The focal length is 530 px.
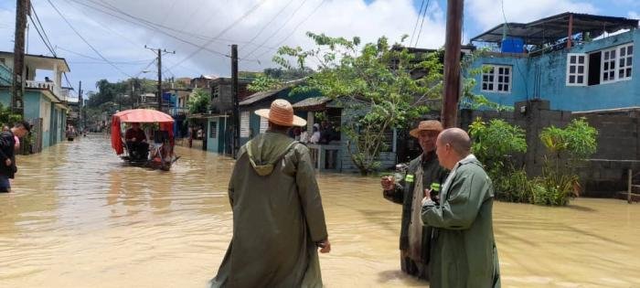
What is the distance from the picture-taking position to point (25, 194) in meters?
10.2

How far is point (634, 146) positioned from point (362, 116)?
810 cm

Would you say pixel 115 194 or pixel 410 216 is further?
pixel 115 194

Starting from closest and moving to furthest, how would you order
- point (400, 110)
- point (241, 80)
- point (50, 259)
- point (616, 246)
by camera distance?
1. point (50, 259)
2. point (616, 246)
3. point (400, 110)
4. point (241, 80)

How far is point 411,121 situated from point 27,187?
11743mm

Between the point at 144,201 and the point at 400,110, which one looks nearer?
the point at 144,201

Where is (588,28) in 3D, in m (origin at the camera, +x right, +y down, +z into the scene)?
(12.10, -5.19, 23.70)

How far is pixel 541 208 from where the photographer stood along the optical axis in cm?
1079

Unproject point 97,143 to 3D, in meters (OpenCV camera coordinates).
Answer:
(-16.59, -0.07, 39.19)

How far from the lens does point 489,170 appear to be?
38.8 feet

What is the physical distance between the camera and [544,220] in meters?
9.10

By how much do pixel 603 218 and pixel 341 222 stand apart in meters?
5.13

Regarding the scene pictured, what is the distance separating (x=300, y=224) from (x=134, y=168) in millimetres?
14495

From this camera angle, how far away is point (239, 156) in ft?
12.7

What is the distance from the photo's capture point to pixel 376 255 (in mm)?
6227

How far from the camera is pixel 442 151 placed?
10.3ft

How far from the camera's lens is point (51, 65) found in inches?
1387

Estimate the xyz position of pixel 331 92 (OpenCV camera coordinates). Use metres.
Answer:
(0.37, -1.64, 16.80)

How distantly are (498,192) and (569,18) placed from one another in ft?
45.4

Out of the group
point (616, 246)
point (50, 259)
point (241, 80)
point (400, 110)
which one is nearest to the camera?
point (50, 259)

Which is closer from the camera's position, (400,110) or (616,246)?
(616,246)

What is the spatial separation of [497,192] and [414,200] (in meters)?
7.81

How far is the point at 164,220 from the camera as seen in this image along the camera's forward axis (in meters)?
8.10
